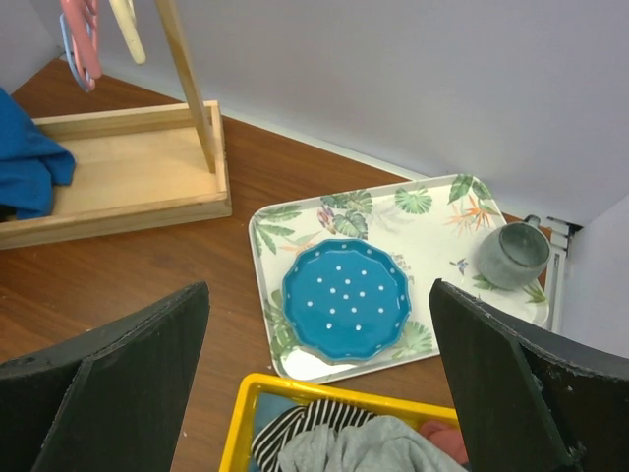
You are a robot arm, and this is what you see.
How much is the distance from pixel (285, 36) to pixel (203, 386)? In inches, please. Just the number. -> 22.3
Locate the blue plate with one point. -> (343, 298)
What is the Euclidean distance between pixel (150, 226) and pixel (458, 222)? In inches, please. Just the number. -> 21.2
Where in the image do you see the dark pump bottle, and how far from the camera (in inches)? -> Not visible.
